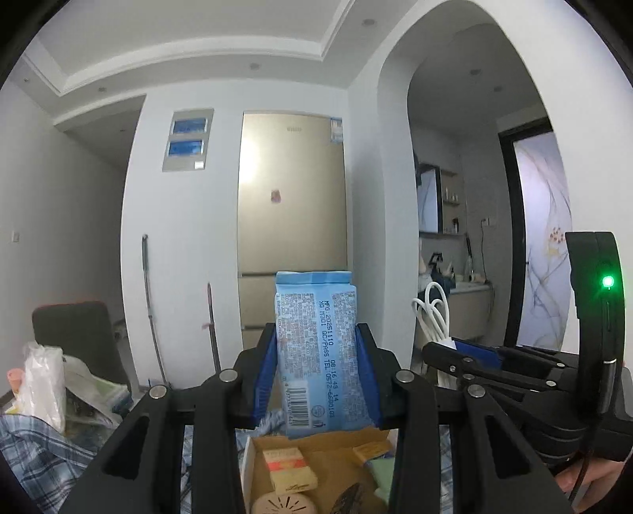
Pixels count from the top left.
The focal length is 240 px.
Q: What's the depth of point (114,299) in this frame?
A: 2.43 m.
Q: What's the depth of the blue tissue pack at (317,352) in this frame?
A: 0.11 m.
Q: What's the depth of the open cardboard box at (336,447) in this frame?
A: 0.32 m.
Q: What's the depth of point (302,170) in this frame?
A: 1.11 m.
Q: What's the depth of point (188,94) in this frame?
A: 1.36 m.
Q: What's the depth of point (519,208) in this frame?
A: 1.43 m.
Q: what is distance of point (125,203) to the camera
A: 1.31 m.
